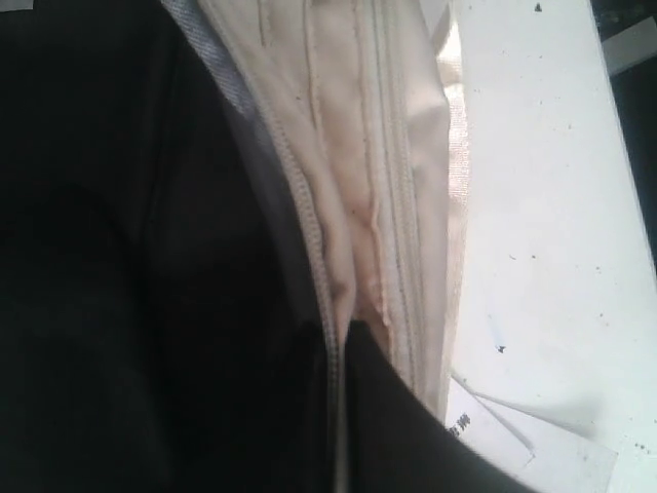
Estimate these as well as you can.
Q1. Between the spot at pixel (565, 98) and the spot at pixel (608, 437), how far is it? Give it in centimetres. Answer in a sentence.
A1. It's about 16.3 centimeters.

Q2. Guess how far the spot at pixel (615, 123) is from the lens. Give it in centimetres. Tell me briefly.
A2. Estimated at 25.0 centimeters.

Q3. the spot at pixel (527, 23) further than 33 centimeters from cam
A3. No

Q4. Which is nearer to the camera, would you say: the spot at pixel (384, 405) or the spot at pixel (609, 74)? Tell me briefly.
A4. The spot at pixel (384, 405), by the look of it.

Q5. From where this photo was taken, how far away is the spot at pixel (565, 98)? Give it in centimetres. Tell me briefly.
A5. 25.5 centimeters, roughly.

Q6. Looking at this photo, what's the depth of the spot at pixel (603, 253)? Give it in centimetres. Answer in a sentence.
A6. The spot at pixel (603, 253) sits about 24.4 centimeters away.

